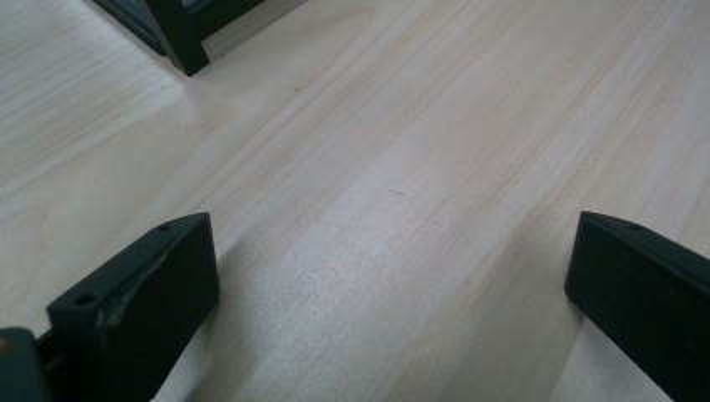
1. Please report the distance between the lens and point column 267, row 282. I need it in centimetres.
The depth is 13.2 cm.
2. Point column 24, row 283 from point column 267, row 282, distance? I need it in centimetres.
roughly 9.3 cm
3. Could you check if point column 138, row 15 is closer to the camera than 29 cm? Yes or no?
Yes
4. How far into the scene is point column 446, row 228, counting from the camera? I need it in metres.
Estimated at 0.139 m.
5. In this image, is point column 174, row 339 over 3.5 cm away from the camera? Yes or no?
Yes
